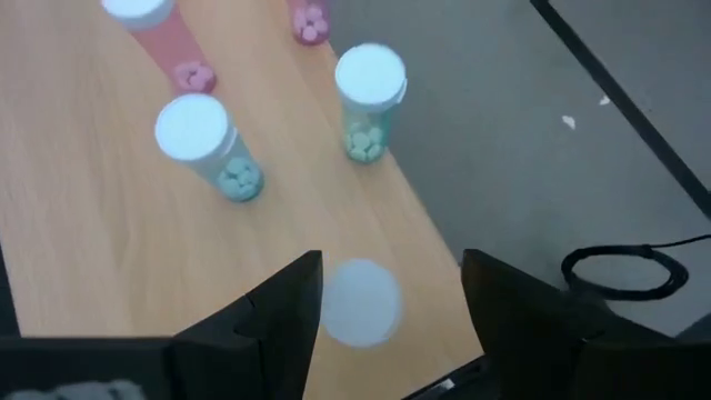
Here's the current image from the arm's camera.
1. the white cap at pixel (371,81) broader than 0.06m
No.
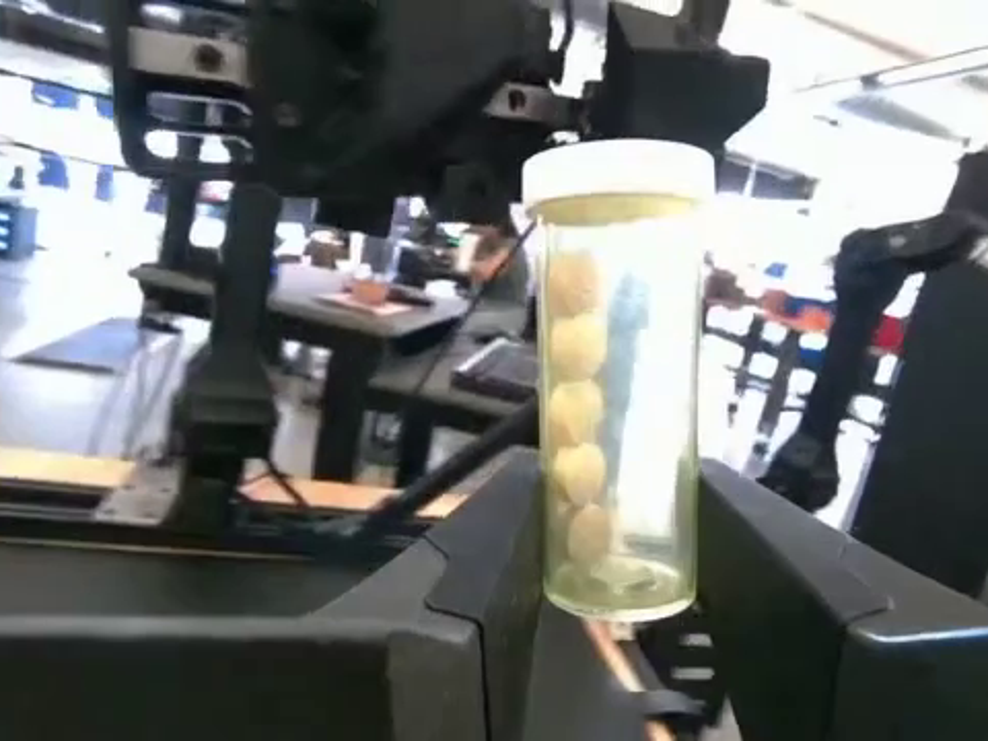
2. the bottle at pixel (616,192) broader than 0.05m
No.
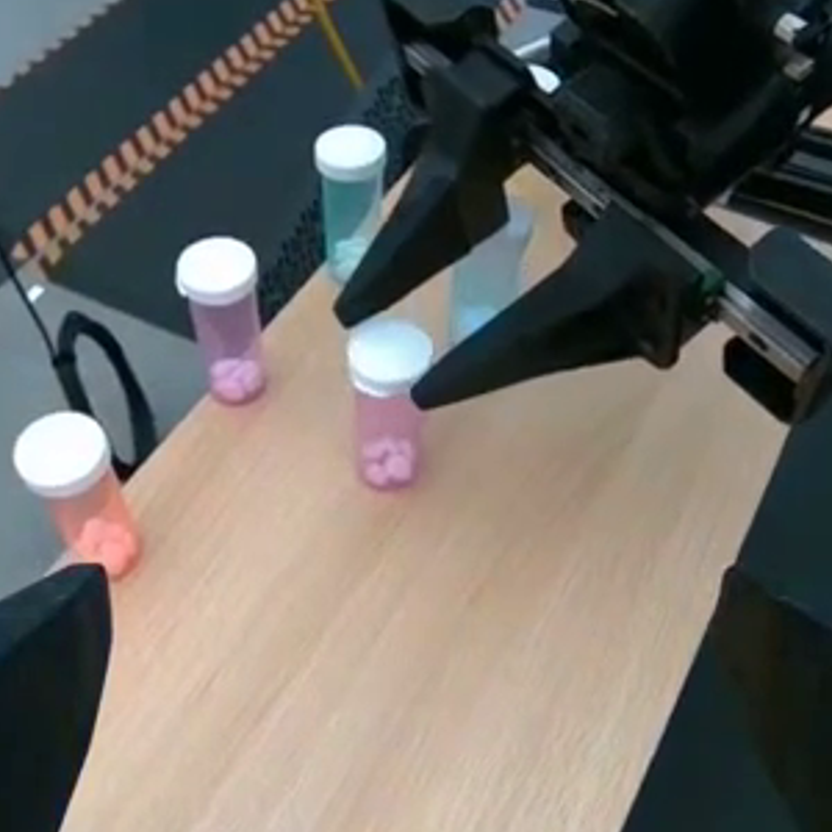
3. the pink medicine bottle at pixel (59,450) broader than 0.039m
No.
